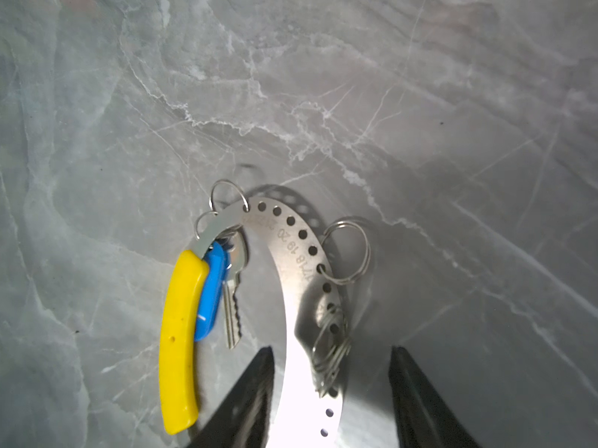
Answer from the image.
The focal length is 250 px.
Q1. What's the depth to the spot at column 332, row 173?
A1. About 0.118 m

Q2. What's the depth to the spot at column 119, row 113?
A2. About 0.182 m

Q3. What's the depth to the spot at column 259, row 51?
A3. About 0.143 m

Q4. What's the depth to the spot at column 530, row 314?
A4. About 0.083 m

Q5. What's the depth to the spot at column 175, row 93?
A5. About 0.164 m

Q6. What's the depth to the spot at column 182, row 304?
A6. About 0.133 m

